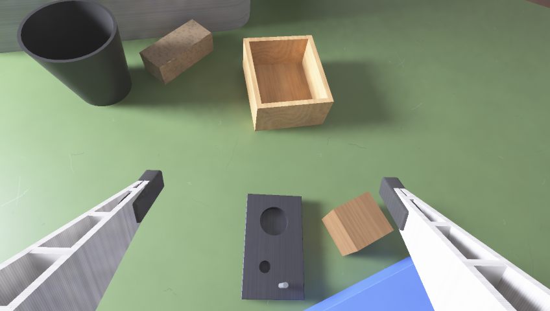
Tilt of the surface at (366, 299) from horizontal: 0°
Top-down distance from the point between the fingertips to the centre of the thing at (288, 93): 18.1 centimetres
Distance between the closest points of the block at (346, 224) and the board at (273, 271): 2.3 centimetres
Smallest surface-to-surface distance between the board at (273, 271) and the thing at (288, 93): 8.1 centimetres
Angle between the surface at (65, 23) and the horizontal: 81°
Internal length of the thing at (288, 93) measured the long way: 8.9 centimetres
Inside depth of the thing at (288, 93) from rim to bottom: 4.1 centimetres
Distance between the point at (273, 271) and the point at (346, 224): 8.0 centimetres
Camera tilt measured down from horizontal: 64°
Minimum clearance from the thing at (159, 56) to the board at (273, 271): 17.5 centimetres
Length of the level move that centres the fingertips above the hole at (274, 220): 2.2 centimetres
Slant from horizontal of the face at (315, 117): 90°
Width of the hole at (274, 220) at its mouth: 2.8 centimetres
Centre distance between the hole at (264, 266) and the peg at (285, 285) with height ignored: 2.1 centimetres
